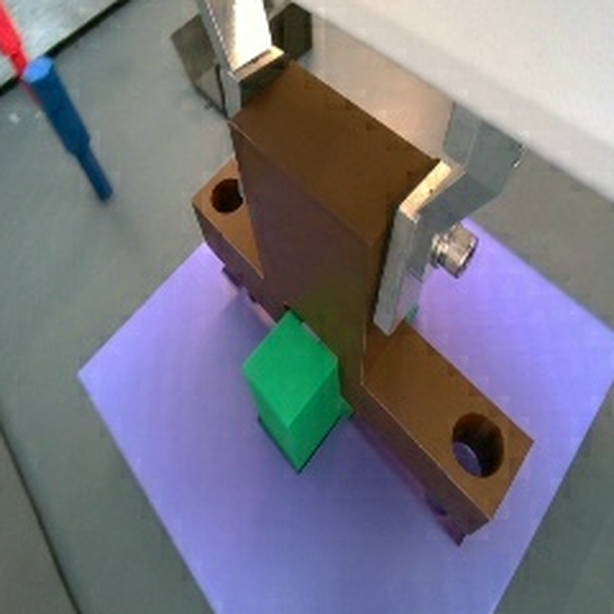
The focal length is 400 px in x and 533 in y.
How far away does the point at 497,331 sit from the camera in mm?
235

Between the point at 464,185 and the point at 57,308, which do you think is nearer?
the point at 464,185

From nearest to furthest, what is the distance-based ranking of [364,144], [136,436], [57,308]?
[364,144] < [136,436] < [57,308]

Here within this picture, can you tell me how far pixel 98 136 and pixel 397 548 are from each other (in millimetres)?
404

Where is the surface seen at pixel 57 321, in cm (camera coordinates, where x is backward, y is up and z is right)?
(-32.4, -0.9, -20.7)

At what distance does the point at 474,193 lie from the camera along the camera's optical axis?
99 mm

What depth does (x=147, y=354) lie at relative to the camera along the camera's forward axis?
9.60 inches

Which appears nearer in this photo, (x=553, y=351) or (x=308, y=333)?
(x=308, y=333)

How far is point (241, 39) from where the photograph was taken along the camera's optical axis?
0.460 ft

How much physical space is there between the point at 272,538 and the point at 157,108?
358mm

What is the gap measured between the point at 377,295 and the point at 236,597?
0.434 ft

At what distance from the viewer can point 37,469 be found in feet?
0.906

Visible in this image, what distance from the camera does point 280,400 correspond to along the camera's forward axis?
16.9cm

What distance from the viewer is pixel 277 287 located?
0.193 meters

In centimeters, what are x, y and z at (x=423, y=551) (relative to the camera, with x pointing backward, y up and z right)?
(-19.2, -8.9, 5.6)

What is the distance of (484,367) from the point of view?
0.227 metres

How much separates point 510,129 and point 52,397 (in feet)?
1.091

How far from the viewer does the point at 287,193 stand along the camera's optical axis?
13.6 cm

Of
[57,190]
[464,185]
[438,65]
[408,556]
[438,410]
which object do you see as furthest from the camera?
[57,190]

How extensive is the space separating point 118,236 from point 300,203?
27.8 centimetres

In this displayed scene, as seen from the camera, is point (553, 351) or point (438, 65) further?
point (553, 351)

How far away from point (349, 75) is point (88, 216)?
277mm

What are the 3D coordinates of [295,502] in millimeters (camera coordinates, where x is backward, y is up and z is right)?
(-205, -76, -6)
